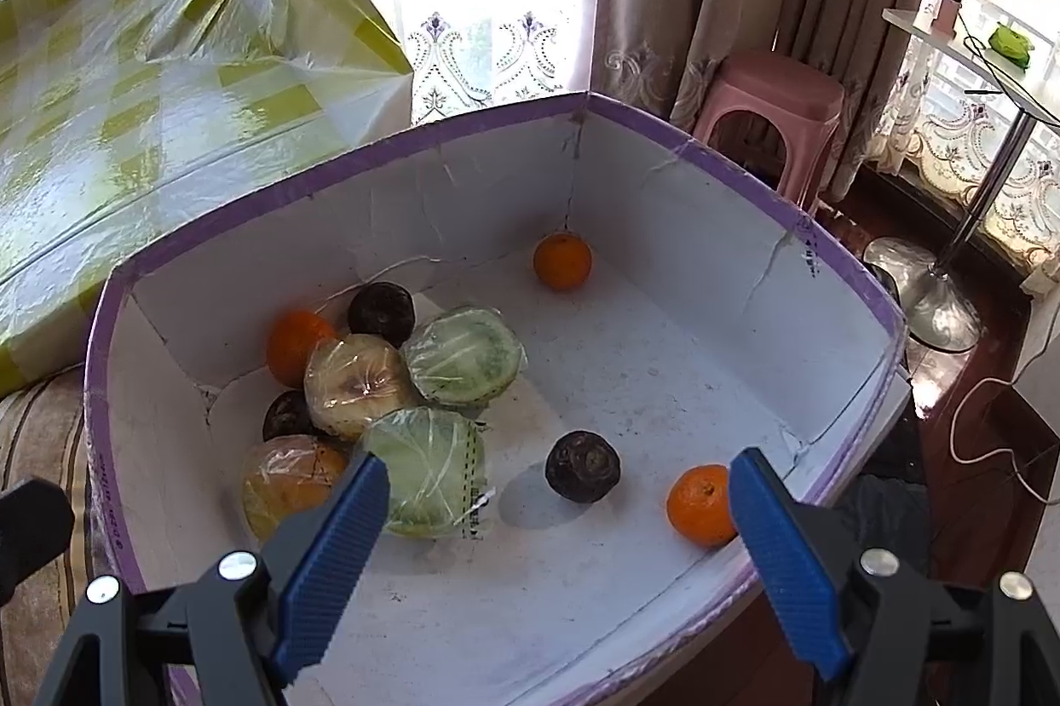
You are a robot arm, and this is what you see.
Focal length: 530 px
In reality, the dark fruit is 1.4 inches wide.
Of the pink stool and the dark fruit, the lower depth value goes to the dark fruit.
